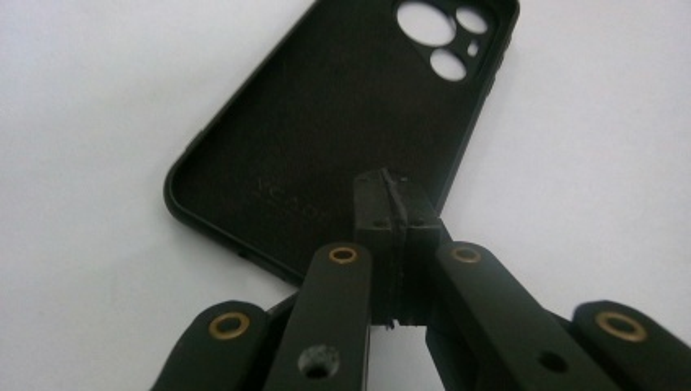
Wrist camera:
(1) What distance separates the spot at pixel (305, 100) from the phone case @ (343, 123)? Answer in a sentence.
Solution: As the crow flies, the spot at pixel (305, 100) to the phone case @ (343, 123) is 0.016 m.
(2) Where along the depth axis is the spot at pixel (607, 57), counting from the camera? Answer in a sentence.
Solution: The photo places the spot at pixel (607, 57) at a depth of 0.185 m.
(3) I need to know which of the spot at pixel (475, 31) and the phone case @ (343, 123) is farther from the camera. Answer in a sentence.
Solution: Of the spot at pixel (475, 31) and the phone case @ (343, 123), the more distant from the viewpoint is the spot at pixel (475, 31).
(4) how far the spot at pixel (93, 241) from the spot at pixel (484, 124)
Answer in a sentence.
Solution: The distance from the spot at pixel (93, 241) to the spot at pixel (484, 124) is 0.146 m.
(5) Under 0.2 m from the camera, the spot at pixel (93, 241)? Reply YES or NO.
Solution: YES
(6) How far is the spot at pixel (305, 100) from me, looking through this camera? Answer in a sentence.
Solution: The z-distance from the camera to the spot at pixel (305, 100) is 0.132 m.
